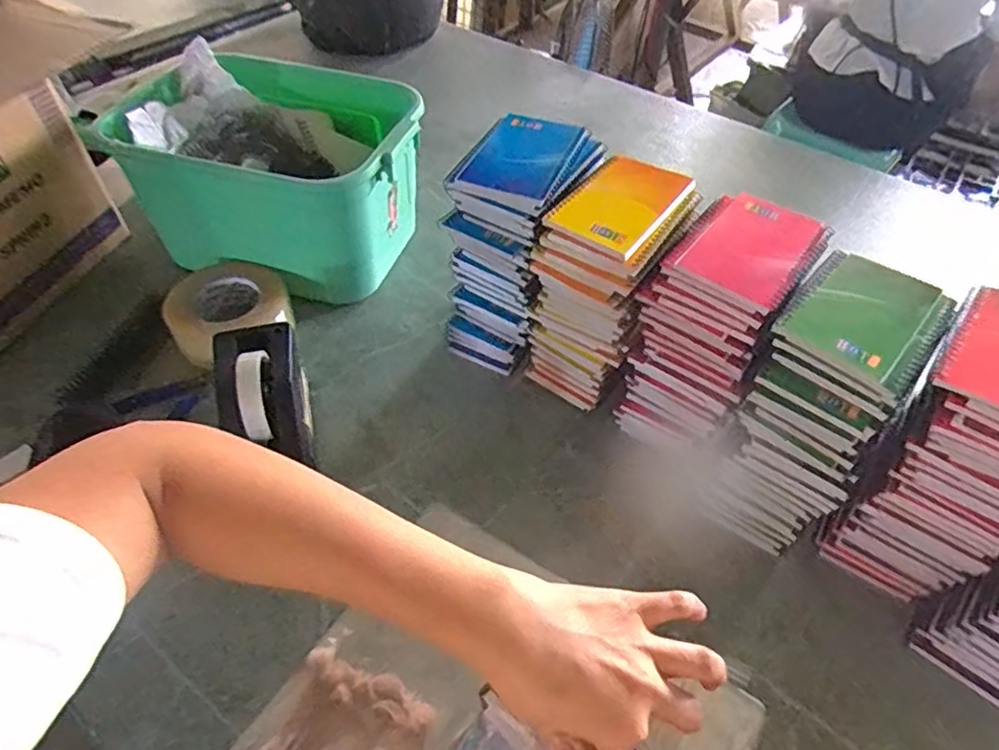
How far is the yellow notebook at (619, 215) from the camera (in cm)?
53.1
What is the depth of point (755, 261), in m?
0.492
